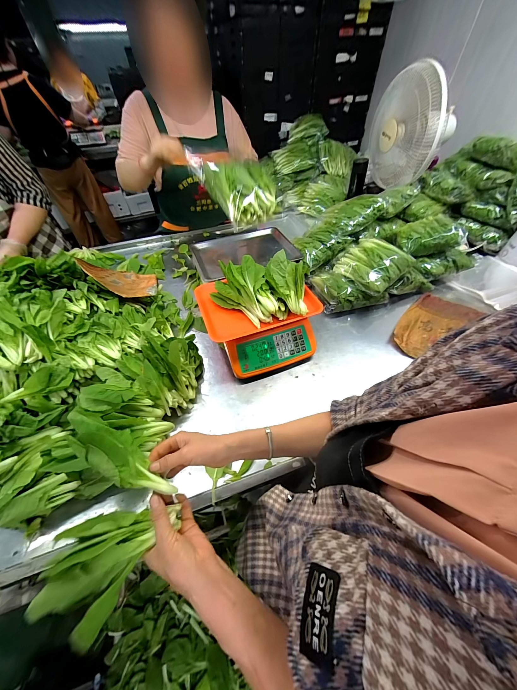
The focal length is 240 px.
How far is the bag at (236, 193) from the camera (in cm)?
69.0
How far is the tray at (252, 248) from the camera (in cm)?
82.6
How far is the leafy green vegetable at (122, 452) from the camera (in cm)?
33.6
